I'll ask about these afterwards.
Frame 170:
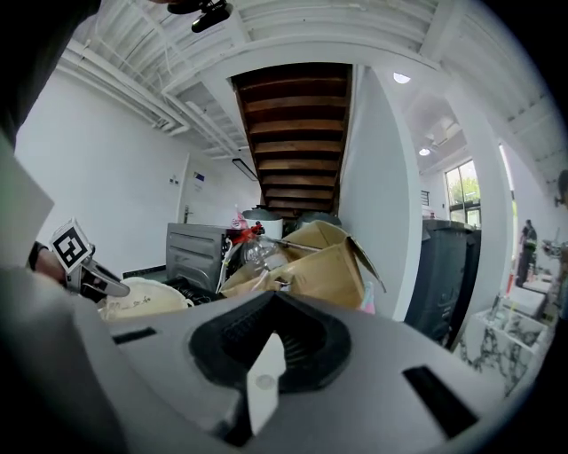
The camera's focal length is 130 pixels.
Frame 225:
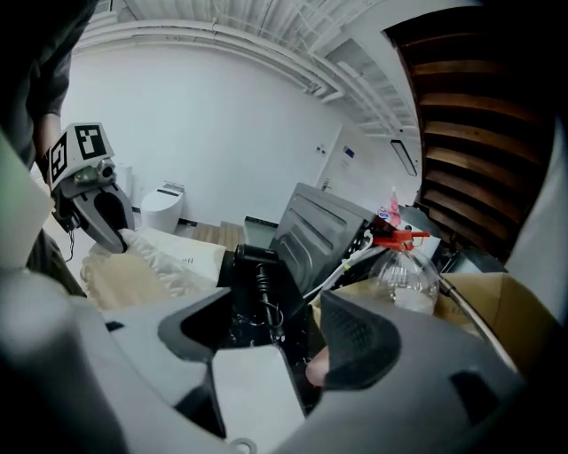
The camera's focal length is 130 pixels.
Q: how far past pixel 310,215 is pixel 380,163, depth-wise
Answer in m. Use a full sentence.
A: In this image, pixel 380,163 is behind pixel 310,215 by roughly 1.65 m.
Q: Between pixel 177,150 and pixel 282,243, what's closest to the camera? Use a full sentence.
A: Between pixel 282,243 and pixel 177,150, the nearer to the camera turns out to be pixel 282,243.
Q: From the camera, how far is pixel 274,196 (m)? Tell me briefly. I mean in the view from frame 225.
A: The distance between the lens and pixel 274,196 is 2.06 m.
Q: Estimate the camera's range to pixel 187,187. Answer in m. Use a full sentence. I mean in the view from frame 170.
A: From where the picture was taken, pixel 187,187 is about 2.13 m away.
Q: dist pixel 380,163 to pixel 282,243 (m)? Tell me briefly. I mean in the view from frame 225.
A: From pixel 380,163 to pixel 282,243 it is 2.97 m.
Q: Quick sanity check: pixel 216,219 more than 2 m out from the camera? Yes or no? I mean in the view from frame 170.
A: yes
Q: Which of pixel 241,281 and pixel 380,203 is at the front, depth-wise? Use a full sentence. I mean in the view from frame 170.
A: For pixel 241,281 versus pixel 380,203, closer to the camera is pixel 241,281.
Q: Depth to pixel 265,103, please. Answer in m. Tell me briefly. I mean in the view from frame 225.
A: The camera's distance to pixel 265,103 comes out to 1.40 m.
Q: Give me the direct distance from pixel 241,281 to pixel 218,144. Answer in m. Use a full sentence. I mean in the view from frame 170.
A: The direct distance between pixel 241,281 and pixel 218,144 works out to 2.51 m.
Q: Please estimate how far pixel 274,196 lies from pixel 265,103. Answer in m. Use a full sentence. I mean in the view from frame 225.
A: The real-world distance between pixel 274,196 and pixel 265,103 is approximately 1.35 m.
